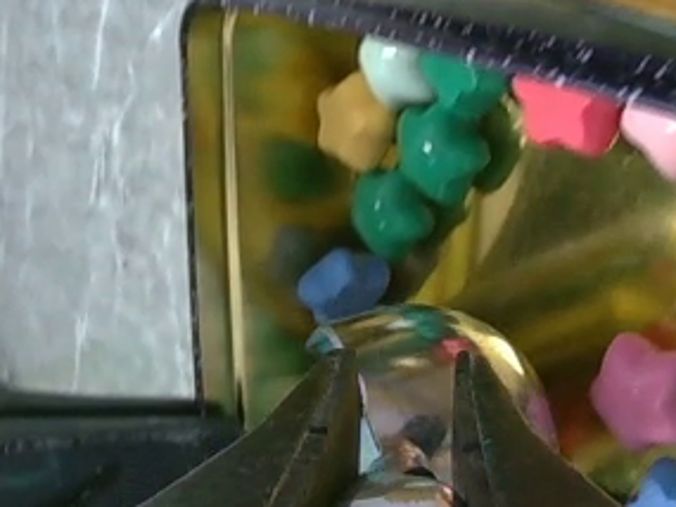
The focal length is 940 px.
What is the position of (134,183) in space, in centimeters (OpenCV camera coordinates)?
(-8.0, -2.8, 37.9)

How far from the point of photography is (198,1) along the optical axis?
203 millimetres

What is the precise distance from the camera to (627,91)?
118mm

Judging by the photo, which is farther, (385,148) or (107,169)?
(107,169)

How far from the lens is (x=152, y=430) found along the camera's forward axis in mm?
233

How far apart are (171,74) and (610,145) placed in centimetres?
19.1

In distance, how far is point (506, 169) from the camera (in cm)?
20.7

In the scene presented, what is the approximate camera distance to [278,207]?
23.8 centimetres

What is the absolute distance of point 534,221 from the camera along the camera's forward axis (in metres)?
0.20

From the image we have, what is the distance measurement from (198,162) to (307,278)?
0.155 ft

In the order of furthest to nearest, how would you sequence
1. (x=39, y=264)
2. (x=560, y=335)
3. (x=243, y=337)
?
1. (x=39, y=264)
2. (x=243, y=337)
3. (x=560, y=335)

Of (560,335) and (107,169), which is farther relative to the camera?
(107,169)

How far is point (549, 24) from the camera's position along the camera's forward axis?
0.14 meters

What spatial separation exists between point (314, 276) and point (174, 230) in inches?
4.92

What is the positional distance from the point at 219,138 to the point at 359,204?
3.8 cm

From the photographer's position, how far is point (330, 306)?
0.810ft

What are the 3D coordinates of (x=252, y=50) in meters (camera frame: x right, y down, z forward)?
(-0.019, -0.046, 0.216)

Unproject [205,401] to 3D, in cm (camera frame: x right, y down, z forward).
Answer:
(-3.4, 3.8, 24.7)

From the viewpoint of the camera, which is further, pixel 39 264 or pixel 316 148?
pixel 39 264

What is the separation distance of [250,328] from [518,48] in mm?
132

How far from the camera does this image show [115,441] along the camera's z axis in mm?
228

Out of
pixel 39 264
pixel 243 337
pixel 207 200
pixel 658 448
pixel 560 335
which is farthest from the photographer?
pixel 39 264
